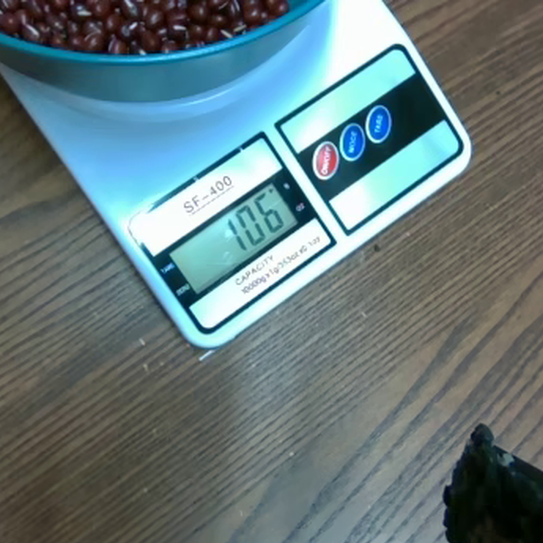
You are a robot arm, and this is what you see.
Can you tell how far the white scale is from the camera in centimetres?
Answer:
20.9
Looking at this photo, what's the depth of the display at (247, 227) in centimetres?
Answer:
21.0
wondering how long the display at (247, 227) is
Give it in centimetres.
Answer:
5.1
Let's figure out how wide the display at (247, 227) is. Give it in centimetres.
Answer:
2.1
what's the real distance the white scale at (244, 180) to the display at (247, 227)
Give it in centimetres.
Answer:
1.9
